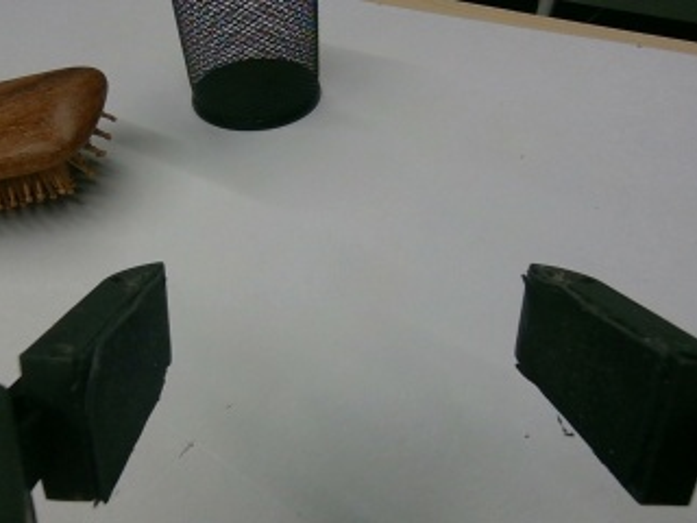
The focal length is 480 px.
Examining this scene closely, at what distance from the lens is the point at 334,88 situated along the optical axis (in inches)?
12.39

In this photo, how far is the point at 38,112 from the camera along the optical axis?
0.638 feet

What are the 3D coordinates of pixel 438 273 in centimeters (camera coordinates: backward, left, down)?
(-20.9, -3.8, 0.5)

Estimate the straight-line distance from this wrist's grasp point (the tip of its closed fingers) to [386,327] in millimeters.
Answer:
81

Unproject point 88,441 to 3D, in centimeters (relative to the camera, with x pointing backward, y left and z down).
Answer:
(-6.1, 3.5, 2.4)

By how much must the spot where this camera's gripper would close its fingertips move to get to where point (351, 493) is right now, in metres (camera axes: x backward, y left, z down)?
(-0.035, -0.003, 0.066)

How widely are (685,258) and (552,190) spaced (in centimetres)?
6.3

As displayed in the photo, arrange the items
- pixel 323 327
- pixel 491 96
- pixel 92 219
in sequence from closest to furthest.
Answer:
pixel 323 327, pixel 92 219, pixel 491 96

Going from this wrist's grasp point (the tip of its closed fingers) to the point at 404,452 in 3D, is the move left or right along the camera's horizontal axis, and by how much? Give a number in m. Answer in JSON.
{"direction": "right", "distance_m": 0.020}

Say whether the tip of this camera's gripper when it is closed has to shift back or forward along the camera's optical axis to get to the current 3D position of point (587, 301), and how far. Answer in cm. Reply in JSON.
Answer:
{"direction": "back", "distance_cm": 3.2}

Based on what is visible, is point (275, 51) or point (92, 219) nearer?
point (92, 219)

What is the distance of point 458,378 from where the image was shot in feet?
0.577

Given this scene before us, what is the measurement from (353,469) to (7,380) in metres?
0.132

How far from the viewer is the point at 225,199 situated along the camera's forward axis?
237 millimetres

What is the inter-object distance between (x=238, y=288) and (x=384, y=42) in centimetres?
25.2

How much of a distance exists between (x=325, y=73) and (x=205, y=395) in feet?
0.801

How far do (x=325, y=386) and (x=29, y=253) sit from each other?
0.505ft

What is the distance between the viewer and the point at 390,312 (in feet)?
0.637

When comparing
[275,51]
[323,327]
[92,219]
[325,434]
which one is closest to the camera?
[325,434]

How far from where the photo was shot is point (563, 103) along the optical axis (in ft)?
1.000

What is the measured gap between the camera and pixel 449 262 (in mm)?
213

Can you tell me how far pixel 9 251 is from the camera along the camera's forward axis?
20.8 centimetres

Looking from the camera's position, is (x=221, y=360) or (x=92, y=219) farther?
(x=92, y=219)

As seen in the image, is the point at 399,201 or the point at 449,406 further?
the point at 399,201

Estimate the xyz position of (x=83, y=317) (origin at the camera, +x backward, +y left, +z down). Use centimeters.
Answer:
(-6.9, 4.1, 0.9)

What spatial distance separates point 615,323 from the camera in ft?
0.247

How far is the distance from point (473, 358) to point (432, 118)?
0.537 ft
